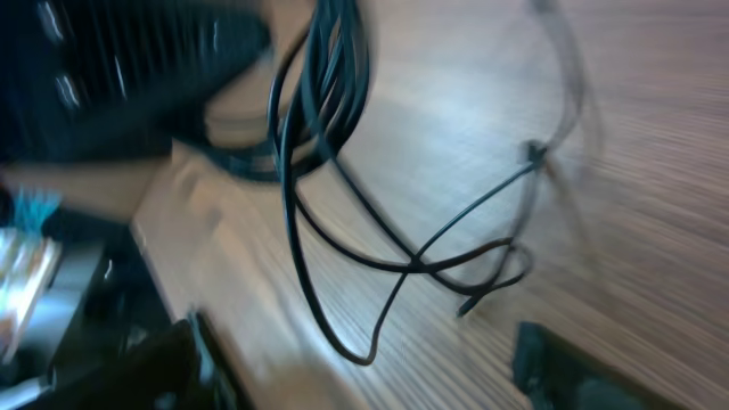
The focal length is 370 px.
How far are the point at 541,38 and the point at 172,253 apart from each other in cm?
60.4

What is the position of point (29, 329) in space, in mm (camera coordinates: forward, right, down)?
(1826, -1655, 626)

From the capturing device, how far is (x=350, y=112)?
4.30 inches

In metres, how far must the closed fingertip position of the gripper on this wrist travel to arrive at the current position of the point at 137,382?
0.049

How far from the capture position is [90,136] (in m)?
0.113

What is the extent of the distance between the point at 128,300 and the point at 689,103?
2371 millimetres

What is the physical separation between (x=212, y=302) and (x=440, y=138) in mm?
372

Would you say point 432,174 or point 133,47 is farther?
point 432,174

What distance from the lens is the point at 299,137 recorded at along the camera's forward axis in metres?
0.111

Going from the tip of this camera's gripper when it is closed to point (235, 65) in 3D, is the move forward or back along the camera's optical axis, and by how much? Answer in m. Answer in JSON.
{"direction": "forward", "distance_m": 0.024}

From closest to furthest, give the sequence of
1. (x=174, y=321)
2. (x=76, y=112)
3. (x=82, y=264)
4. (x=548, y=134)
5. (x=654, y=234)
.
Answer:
(x=76, y=112) < (x=654, y=234) < (x=548, y=134) < (x=174, y=321) < (x=82, y=264)

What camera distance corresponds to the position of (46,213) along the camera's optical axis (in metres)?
1.174

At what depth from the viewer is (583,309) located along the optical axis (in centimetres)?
22.7

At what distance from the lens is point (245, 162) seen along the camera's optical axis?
0.124 meters

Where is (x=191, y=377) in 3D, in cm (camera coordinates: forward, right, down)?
(9.3, -4.3, 4.4)

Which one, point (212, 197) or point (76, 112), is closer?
point (76, 112)

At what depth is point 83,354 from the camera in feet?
6.160

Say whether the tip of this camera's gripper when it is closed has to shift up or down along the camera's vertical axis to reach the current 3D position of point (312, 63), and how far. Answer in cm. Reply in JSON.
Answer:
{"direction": "up", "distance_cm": 7.6}

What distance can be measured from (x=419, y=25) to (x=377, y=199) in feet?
0.624

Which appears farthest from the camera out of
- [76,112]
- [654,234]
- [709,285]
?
[654,234]

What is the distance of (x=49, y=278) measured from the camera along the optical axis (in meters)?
1.731

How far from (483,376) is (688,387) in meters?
0.109

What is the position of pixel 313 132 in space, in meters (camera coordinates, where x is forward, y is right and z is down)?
(0.109, -0.014, -0.021)

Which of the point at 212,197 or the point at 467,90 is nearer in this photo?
the point at 467,90

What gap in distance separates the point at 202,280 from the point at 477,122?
433mm

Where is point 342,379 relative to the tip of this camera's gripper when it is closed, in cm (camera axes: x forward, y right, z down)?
(23.4, -1.6, 12.2)

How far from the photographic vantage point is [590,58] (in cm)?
26.4
